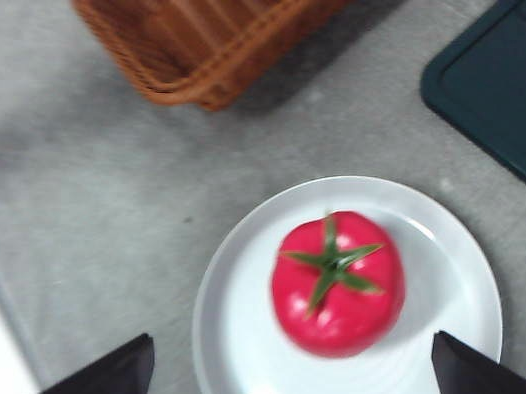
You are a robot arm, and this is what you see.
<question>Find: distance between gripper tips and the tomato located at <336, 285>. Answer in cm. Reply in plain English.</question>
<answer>Something like 11.4 cm.</answer>
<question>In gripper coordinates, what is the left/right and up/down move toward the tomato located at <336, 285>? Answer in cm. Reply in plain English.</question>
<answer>Go 2.2 cm right and 3.6 cm down.</answer>
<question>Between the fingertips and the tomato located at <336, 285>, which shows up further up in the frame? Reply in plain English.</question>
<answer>The tomato located at <336, 285> is further up in the frame.</answer>
